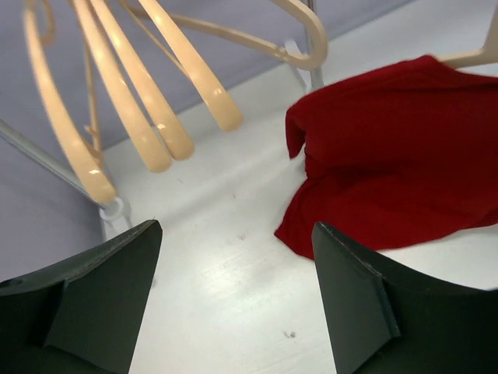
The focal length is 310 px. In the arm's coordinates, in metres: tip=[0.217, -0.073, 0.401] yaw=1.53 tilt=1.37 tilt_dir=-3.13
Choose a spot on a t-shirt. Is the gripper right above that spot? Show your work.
T-shirt: at (397, 156)
Spot straight below the gripper: (298, 312)
Gap right in the picture: about 0.169 m
Gap up in the picture: about 0.201 m
Picture right, in the arm's axes = (cos(yaw), sin(yaw)) = (cos(1.53), sin(1.53)) = (0.041, 0.999)
Picture up, in the arm's axes = (-sin(yaw), cos(yaw)) = (-0.999, 0.041)
Move = gap right * picture right + gap up * picture up = 0.169 * (0.041, 0.999) + 0.201 * (-0.999, 0.041) = (-0.194, 0.177) m
Goal = tip + move = (0.217, -0.073) + (-0.194, 0.177) = (0.023, 0.104) m
Distance to move = sqrt((-0.194)^2 + 0.177^2) = 0.263 m
Lined up (within 0.02 m)? 0.263 >= 0.02, so no
